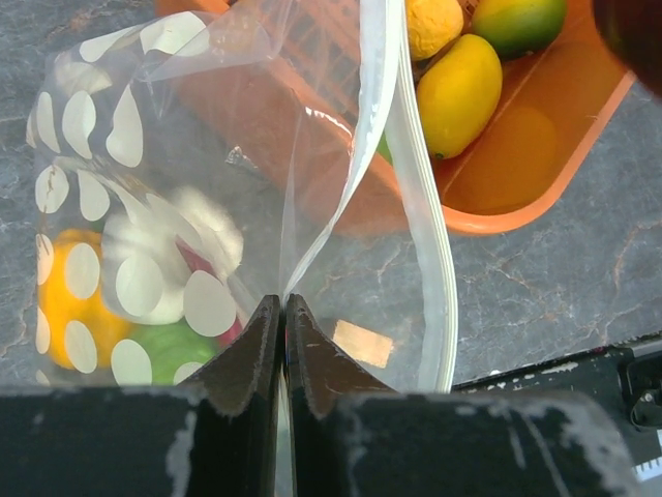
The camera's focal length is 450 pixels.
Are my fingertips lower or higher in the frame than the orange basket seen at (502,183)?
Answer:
The fingertips are lower in the frame.
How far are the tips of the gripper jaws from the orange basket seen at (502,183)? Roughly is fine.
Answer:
It measures 20cm.
